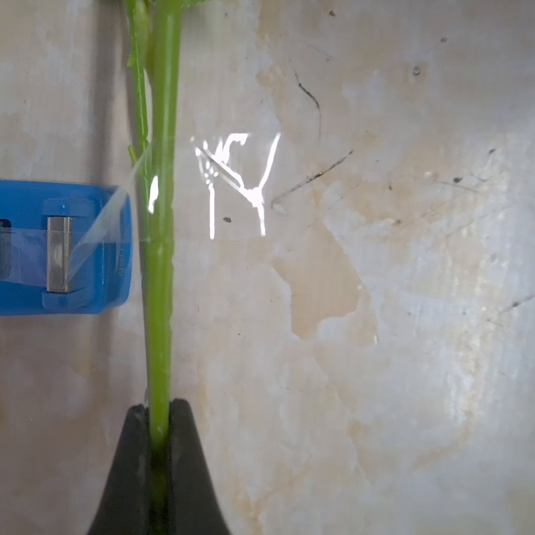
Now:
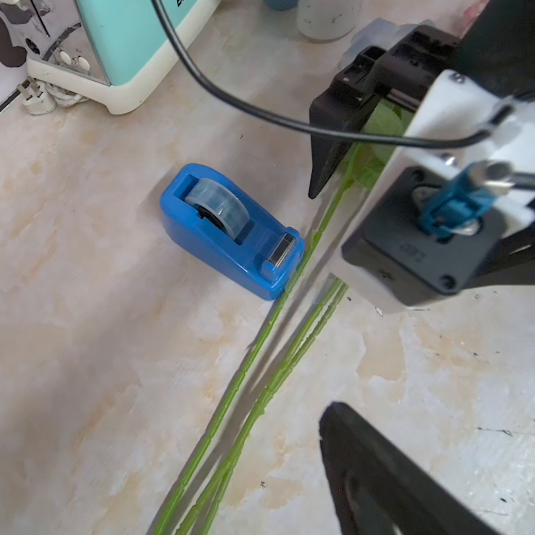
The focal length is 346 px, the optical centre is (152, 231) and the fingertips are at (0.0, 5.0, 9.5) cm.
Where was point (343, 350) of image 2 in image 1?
[259, 309]
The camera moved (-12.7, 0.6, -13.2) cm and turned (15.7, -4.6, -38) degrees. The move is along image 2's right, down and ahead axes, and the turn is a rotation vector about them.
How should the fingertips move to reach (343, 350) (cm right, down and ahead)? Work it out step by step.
In image 1: (259, 309)
Lens distortion: small
Corrected for the turn = (259, 309) rotated by (-15.7, 4.6, 38) degrees = (188, 485)
Shift in x = 188 - 343 = -155 px
Pixels from centre = 188 - 152 = 36 px
Depth = (focal length · move right - pixels from centre · move ahead) / shift = (346 · (-12.7) - 36 · (-13.2)) / (-155) = (-4394.2 - (-475.2)) / (-155) = -3919 / (-155) = 25.3 cm
Right of the camera ≈ 13.9 cm
Down from the camera ≈ 8.2 cm
Offset = (right, down, depth) - fingertips = (13.9, 8.2, 25.3) - (0.0, 5.0, 9.5) = (13.9, 3.2, 15.8) cm
Between the fingers? no
